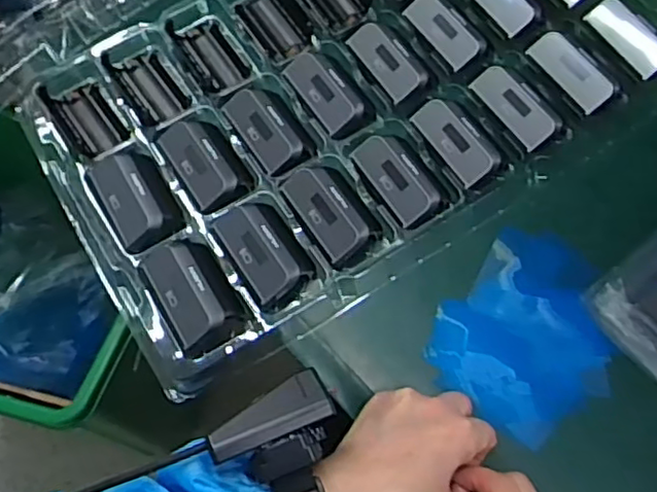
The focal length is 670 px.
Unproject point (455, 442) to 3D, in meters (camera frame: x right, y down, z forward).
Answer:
(0.074, 0.114, 0.386)

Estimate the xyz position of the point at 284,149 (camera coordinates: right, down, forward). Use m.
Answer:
(-0.033, -0.073, 0.504)

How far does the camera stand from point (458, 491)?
1.314 feet

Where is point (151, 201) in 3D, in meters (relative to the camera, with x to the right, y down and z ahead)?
(-0.130, -0.033, 0.490)

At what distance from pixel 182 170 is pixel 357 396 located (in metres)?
0.213

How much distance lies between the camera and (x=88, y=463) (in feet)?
3.759

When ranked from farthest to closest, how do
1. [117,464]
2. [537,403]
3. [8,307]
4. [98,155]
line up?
[117,464]
[8,307]
[98,155]
[537,403]

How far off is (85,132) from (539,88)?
0.366 metres

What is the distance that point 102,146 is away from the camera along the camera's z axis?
0.525m

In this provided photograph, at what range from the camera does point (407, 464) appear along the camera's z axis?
14.71 inches

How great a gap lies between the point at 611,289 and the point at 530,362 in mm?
76

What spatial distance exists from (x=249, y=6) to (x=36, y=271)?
21.64 inches

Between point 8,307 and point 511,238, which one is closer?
point 511,238

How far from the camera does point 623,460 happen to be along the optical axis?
0.437 meters

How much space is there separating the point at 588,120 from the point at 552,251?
0.118m

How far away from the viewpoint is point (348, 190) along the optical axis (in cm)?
50.6

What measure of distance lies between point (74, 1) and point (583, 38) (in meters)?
0.429

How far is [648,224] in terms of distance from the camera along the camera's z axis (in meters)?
0.505

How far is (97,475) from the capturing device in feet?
3.756

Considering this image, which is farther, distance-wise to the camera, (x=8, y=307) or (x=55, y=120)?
(x=8, y=307)

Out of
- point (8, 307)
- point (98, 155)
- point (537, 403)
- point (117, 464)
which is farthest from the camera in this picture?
point (117, 464)

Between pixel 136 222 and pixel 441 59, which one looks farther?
pixel 441 59

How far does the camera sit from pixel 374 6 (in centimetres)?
58.4
